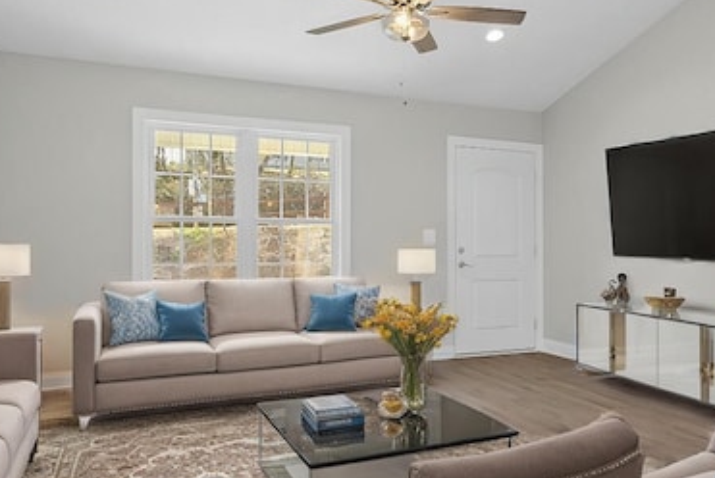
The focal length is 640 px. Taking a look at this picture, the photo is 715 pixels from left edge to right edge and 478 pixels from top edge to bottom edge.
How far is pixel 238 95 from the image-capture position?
19.0 ft

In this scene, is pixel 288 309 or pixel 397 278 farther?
pixel 397 278

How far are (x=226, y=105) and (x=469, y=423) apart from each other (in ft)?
12.8

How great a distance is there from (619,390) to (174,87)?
4415 millimetres

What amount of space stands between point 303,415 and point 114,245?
3.17 metres

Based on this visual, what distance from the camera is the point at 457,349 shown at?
627 centimetres

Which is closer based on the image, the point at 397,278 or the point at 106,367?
the point at 106,367

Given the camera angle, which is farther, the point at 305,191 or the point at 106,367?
the point at 305,191

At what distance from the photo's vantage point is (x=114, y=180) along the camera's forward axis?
215 inches

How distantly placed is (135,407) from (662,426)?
336 cm

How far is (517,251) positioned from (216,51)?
345cm

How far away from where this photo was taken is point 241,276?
5795 millimetres

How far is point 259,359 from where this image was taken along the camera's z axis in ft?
14.8

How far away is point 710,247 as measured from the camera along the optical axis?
4.53 m

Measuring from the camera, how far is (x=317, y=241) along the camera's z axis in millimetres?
6060

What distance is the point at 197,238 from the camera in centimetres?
569

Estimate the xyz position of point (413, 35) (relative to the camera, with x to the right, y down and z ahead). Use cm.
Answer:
(30, -104, 331)

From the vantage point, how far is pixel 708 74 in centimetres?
463

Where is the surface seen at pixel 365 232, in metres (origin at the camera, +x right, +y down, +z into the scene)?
(0.09, -0.06, 6.09)

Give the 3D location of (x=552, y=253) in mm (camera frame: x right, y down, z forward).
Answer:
(2038, 154, 6480)

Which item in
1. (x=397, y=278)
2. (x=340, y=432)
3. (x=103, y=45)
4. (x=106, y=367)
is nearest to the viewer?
(x=340, y=432)

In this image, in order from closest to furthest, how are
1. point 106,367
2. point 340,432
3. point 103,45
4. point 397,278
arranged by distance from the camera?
point 340,432
point 106,367
point 103,45
point 397,278

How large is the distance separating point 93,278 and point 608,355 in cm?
422
